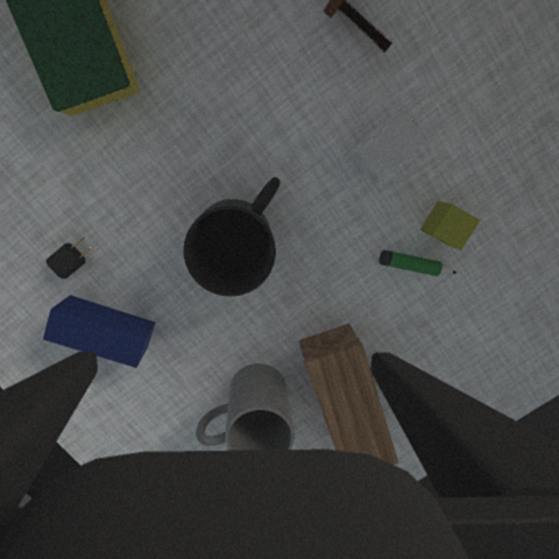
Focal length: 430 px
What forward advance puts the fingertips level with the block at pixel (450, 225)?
That'd be 278 mm.
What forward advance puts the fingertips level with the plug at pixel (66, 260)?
That'd be 302 mm.
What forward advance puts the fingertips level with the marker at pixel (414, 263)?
That'd be 297 mm.
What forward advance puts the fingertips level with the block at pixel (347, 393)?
That'd be 254 mm.
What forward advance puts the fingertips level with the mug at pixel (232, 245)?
That'd be 314 mm.
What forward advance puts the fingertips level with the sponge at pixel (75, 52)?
That'd be 282 mm.
